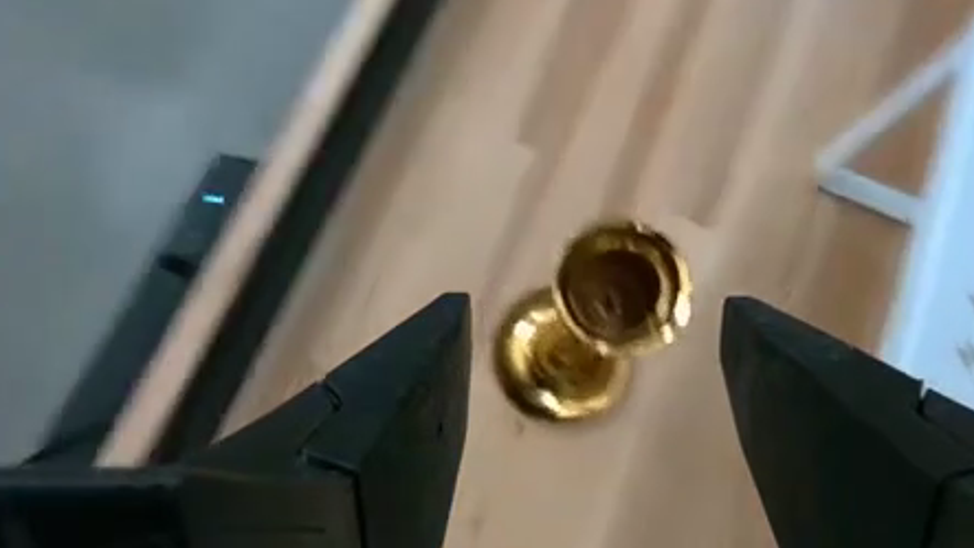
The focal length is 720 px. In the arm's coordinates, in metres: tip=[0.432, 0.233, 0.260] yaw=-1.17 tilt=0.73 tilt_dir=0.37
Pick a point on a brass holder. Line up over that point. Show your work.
Brass holder: at (612, 311)
Spot straight below the gripper: (550, 449)
Error right in the image ≈ 0.008 m
Error up in the image ≈ 0.019 m
Image right, in the arm's axes = (cos(yaw), sin(yaw)) = (cos(-1.17), sin(-1.17)) = (0.390, -0.921)
Image up, in the arm's axes = (-sin(yaw), cos(yaw)) = (0.921, 0.390)
Move = error right * image right + error up * image up = 0.008 * (0.390, -0.921) + 0.019 * (0.921, 0.390) = (0.021, 0.000) m
New position = tip + move = (0.432, 0.233) + (0.021, 0.000) = (0.453, 0.233) m
Distance to move = sqrt(0.021^2 + 0.000^2) = 0.021 m
Lined up before moving (within 0.02 m)? 0.021 >= 0.02, so no
